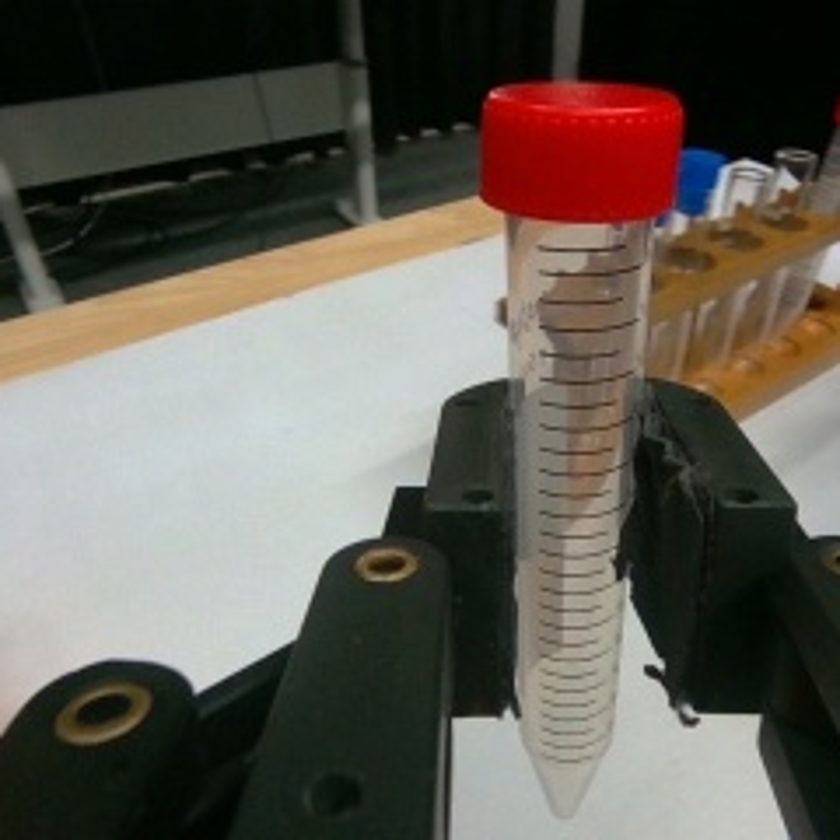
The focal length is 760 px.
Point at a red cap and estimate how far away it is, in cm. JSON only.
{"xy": [579, 138], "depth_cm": 6.2}
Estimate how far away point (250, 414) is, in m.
0.337
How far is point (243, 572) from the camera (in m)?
0.268
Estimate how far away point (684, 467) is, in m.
0.081
